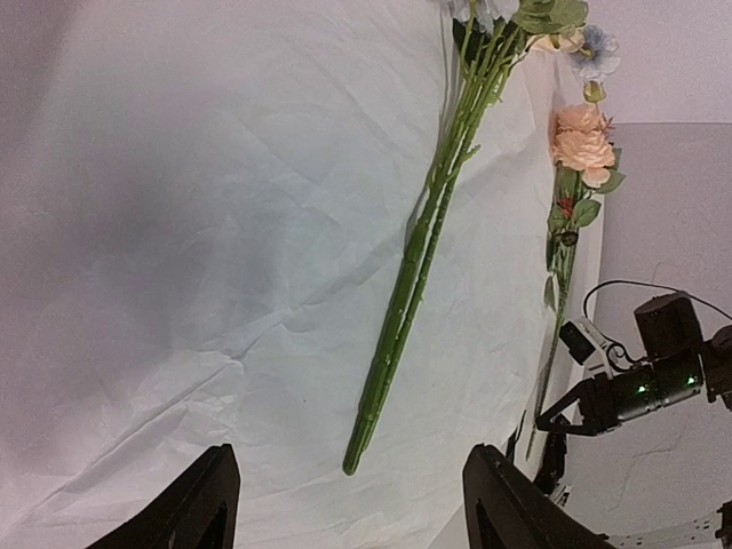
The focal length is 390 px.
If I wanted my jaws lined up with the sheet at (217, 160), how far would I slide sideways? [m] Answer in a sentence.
The sideways correction needed to align the end effector with the sheet at (217, 160) is 0.050 m left.

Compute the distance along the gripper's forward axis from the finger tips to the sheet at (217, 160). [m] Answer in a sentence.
The gripper's remaining advance to be level with the sheet at (217, 160) is 0.072 m.

